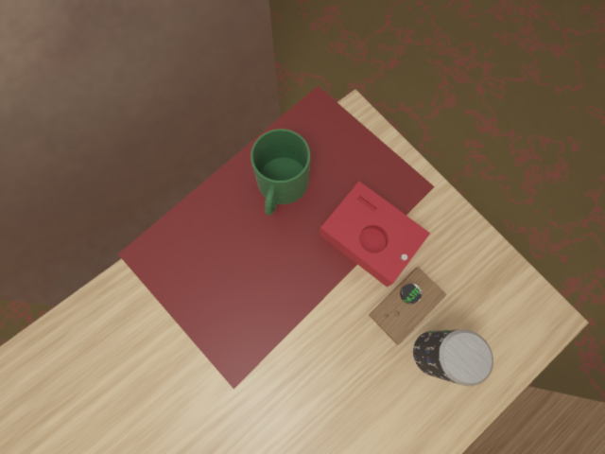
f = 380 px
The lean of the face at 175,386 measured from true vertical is 90 deg.
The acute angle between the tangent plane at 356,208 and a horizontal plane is 1 deg.
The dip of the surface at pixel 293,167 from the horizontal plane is 1 deg.
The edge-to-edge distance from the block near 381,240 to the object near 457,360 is 9 centimeters.
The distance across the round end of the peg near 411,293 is 3 centimeters.
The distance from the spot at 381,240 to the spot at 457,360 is 21 centimeters.
